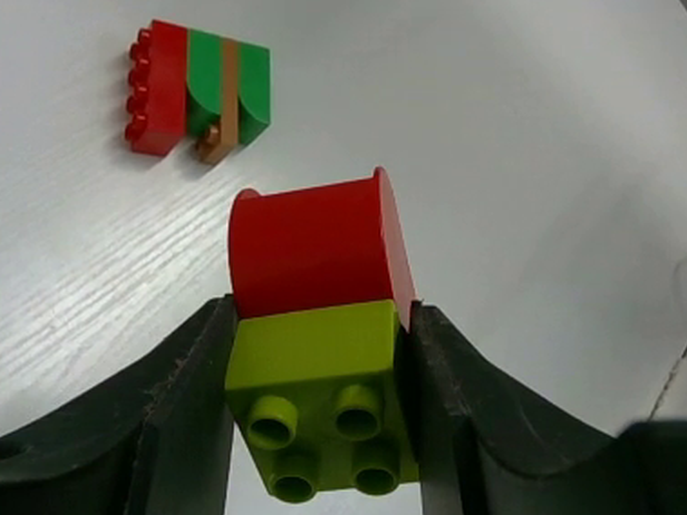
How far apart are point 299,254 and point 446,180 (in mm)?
355

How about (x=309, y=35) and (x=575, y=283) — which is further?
(x=575, y=283)

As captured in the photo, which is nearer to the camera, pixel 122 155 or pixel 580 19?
pixel 122 155

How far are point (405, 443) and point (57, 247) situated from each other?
0.262m

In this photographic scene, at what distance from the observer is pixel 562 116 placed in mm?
563

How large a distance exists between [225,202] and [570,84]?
0.332 m

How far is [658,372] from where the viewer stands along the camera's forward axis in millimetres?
541

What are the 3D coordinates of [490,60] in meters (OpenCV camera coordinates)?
(0.113, -0.151, 0.537)

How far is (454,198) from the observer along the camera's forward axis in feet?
1.576

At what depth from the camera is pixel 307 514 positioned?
372mm

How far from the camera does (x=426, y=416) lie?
0.350 ft

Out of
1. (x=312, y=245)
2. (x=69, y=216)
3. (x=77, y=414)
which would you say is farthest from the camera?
(x=69, y=216)

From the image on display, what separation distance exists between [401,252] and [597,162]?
0.460 meters

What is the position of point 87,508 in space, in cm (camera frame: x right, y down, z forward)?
(-2.2, 2.1, 6.1)

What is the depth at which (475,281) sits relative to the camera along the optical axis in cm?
47.1

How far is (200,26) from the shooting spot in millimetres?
414

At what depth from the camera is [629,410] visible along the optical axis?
1.686 ft

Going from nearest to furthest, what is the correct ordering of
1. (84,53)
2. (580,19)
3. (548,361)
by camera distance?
1. (84,53)
2. (548,361)
3. (580,19)

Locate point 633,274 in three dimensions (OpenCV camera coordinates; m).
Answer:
(0.230, 0.013, 0.557)

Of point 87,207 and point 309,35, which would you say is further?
point 309,35

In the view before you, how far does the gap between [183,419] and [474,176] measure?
42.3 cm

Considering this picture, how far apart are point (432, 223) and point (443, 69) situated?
4.80 inches

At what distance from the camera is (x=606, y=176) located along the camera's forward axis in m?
0.572
